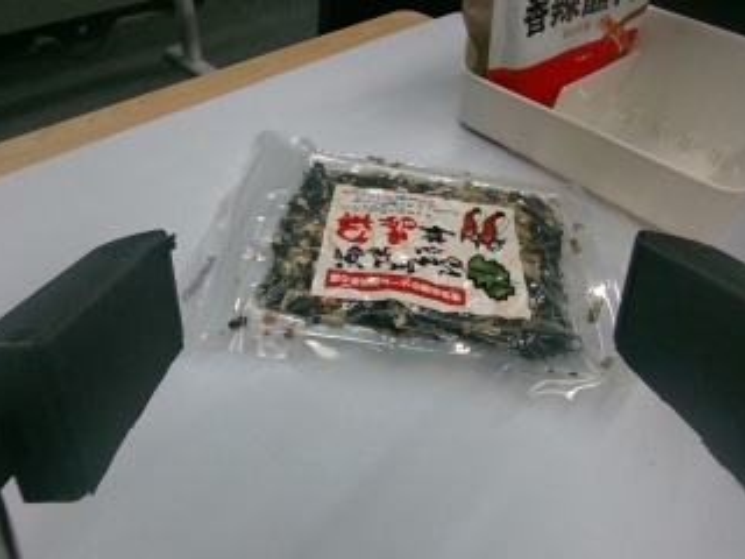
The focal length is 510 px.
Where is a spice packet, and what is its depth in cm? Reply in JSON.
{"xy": [373, 252], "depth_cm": 29.5}
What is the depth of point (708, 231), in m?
0.335
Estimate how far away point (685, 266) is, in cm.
8.0
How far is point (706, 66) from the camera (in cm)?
39.1
